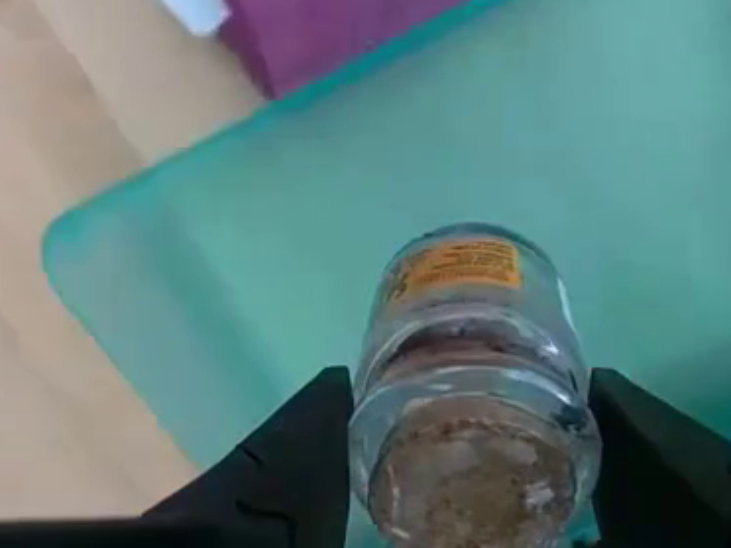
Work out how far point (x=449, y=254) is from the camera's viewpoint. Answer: 0.112m
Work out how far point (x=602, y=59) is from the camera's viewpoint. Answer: 0.227m
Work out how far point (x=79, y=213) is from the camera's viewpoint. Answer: 0.262m
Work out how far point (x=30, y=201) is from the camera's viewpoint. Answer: 0.262m
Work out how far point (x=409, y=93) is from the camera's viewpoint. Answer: 0.236m
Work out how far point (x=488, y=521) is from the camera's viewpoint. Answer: 0.086m
